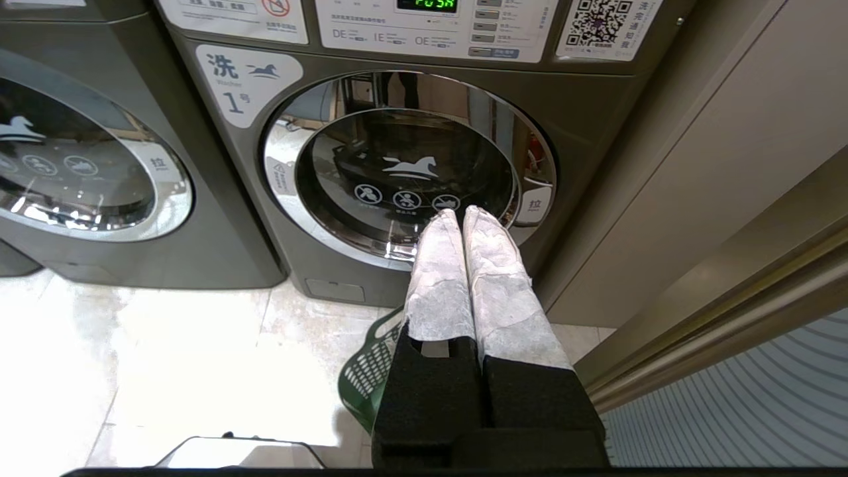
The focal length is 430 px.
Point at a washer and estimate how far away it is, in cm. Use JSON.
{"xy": [128, 212], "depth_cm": 93.7}
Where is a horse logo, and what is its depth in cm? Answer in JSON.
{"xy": [405, 169], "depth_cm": 75.0}
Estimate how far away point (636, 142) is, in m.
0.700
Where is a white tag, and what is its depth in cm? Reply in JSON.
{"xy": [607, 24], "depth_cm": 50.5}
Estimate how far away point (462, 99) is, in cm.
60.5
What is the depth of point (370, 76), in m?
0.580
